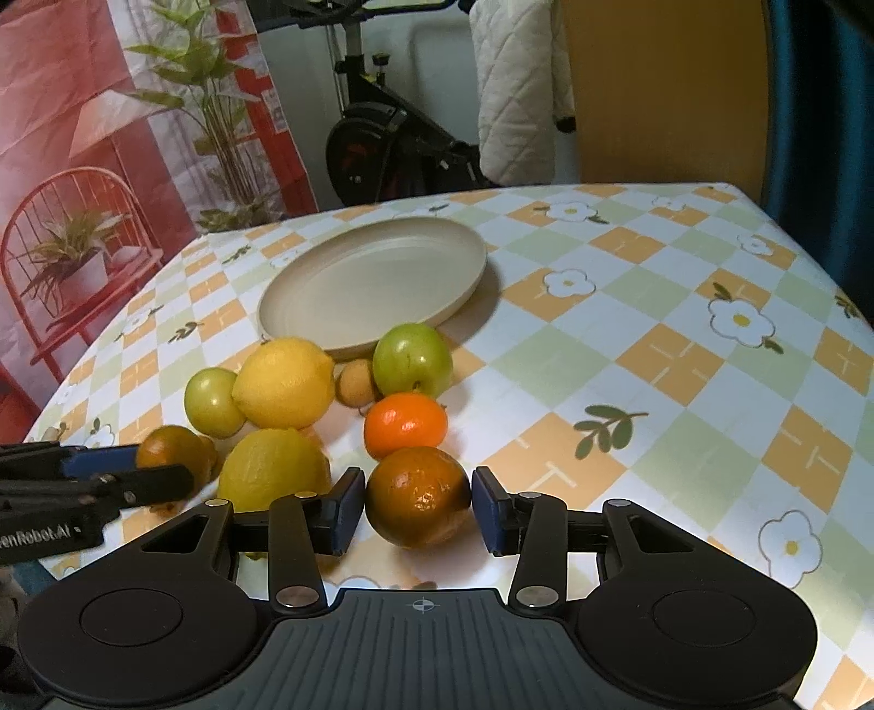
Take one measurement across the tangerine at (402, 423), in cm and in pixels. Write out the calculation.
Physical span ~ 4.4 cm
Opposite edges: (363, 432), (446, 413)
Apparent span = sqrt((446 - 363)**2 + (432 - 413)**2) = 85 px
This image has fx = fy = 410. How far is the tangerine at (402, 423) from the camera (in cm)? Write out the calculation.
Depth = focal length * physical span / apparent span = 410 * 4.4 / 85 = 21.2 cm
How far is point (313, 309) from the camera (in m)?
0.34
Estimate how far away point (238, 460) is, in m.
0.18
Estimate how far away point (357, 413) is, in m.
0.26
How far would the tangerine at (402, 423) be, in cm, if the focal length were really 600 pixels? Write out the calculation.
Depth = focal length * physical span / apparent span = 600 * 4.4 / 85 = 31.1 cm
